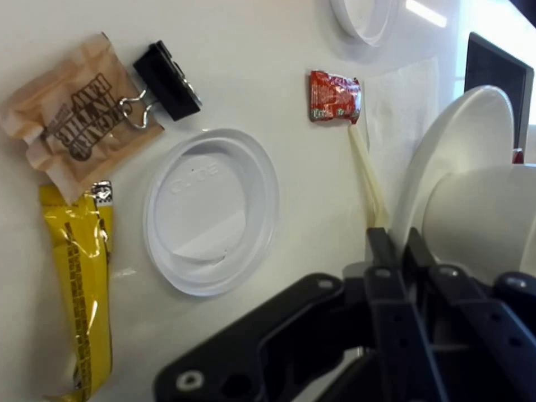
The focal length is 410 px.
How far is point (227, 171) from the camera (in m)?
0.244
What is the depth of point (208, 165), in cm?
23.2
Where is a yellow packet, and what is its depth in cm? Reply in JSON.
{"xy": [78, 221], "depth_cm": 17.2}
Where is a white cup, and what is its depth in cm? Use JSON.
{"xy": [489, 229], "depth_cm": 17.3}
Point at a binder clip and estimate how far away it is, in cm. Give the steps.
Pixel: (158, 70)
Opposite edges: (121, 111), (182, 73)
Apparent size = √((182 - 121)² + (111 - 73)²) = 72 px
Actual size ≈ 3.3 cm
Distance from the camera = focal length · actual size / apparent size = 410 · 3.3 / 72 = 18.8 cm
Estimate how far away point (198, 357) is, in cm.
9.1
